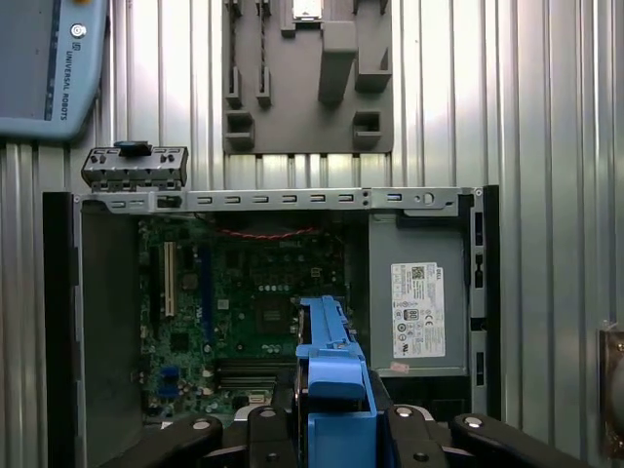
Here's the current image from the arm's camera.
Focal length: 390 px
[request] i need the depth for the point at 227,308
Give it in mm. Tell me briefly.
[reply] It's roughly 457 millimetres from the lens.
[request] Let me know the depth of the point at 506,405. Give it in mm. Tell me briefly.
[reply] Its depth is about 477 millimetres.
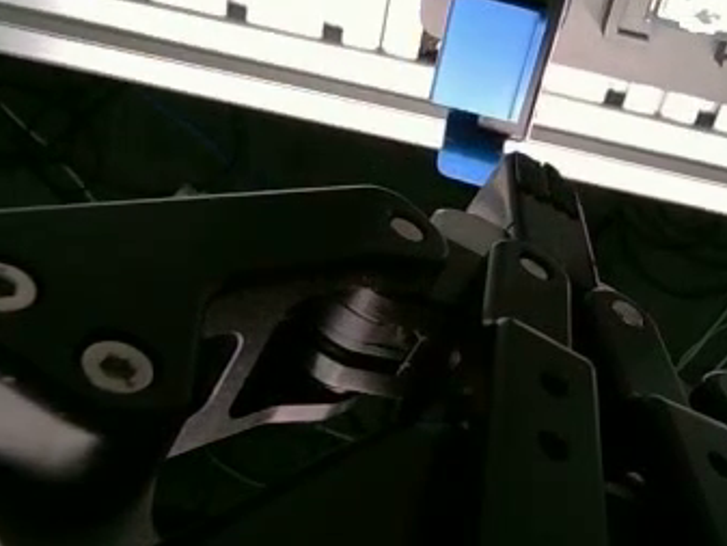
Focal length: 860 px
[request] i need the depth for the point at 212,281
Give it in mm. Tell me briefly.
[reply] It's roughly 91 millimetres from the lens.
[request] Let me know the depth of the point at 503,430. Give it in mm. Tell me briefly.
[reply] Its depth is about 83 millimetres.
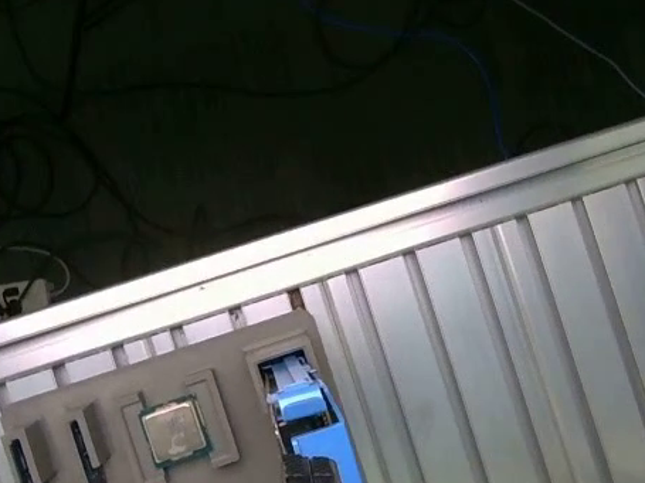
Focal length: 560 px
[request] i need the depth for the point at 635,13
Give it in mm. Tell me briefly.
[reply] It's roughly 1346 millimetres from the lens.
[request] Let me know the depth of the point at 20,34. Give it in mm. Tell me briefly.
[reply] Its depth is about 1176 millimetres.
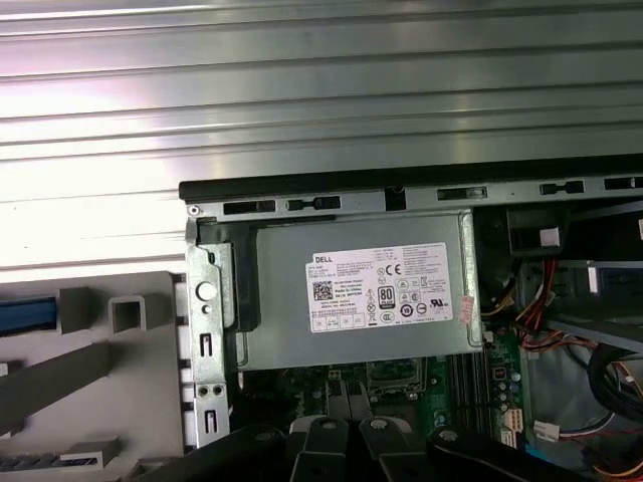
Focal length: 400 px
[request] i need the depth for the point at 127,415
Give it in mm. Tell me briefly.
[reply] It's roughly 359 millimetres from the lens.
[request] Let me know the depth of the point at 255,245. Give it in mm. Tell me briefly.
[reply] Its depth is about 213 millimetres.
